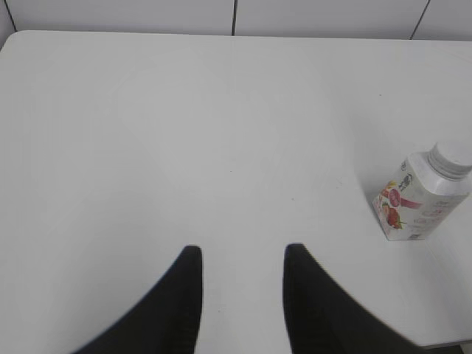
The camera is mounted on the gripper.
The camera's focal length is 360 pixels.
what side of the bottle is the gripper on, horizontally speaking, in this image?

left

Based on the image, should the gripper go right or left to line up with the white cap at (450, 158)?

right

